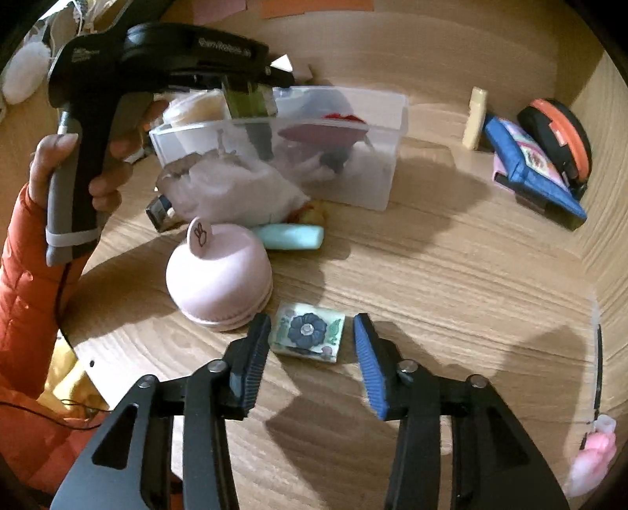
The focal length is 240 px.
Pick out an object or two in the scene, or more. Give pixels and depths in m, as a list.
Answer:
- blue flower (308, 332): 0.117 m
- white cloth bag (235, 192): 0.134 m
- green jar (251, 102): 0.160 m
- bin (376, 172): 0.167 m
- mint tube (292, 236): 0.152 m
- pink round case (220, 274): 0.111 m

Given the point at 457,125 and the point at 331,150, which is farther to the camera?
the point at 457,125

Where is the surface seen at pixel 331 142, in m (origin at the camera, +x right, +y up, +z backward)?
(0.015, 0.086, -0.159)

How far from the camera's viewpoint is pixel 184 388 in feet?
0.220

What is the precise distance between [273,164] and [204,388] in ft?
0.587

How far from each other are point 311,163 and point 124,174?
138mm

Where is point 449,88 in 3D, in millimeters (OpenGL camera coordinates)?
(221, 276, -264)

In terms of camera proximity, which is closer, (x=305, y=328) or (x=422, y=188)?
(x=305, y=328)

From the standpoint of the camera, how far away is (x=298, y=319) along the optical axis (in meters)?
0.121

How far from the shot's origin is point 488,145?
287 millimetres

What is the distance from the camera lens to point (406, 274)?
0.150 m

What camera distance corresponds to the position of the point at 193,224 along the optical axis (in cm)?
10.6

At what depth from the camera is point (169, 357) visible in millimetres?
120

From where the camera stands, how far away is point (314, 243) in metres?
0.148

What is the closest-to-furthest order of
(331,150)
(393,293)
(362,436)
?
(362,436)
(393,293)
(331,150)

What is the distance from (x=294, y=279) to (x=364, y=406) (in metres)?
0.088

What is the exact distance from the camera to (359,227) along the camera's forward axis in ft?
0.597

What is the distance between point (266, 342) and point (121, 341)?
116 mm
